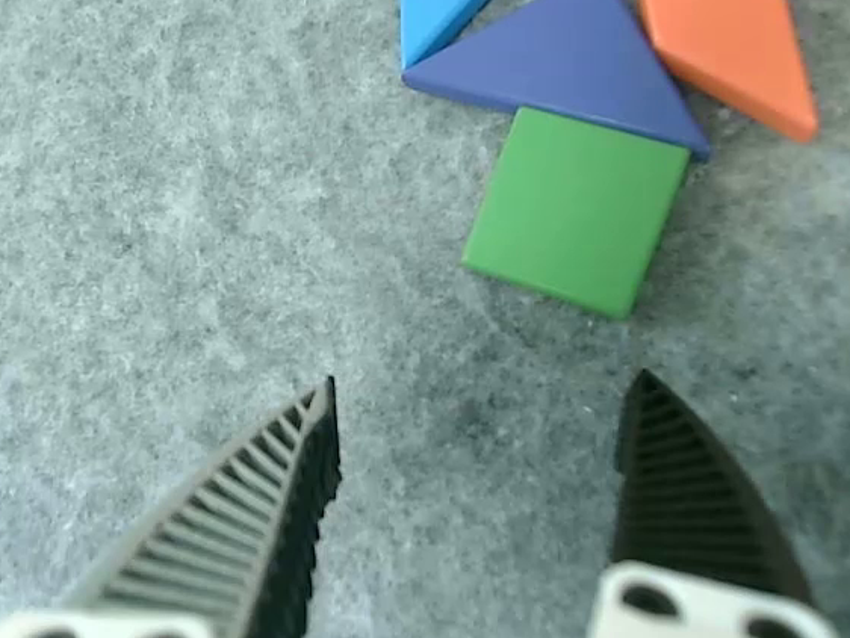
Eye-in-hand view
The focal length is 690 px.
<question>Reply with right or left: which side of the orange parallelogram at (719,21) is the green square on in the image?</question>
<answer>left</answer>
<question>Tell me whether the blue triangle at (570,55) is left or right of the orange parallelogram in the image.</question>
<answer>left</answer>
<question>On the screen, to get to the blue triangle, which vertical direction does the green square need to take?</question>
<answer>up</answer>
<question>For moving the green square to the orange parallelogram, state the direction in the image: up or down.</question>
<answer>up</answer>
<question>At a 15 mm opening, is the green square narrow enough for the gripper fingers?</question>
<answer>no</answer>
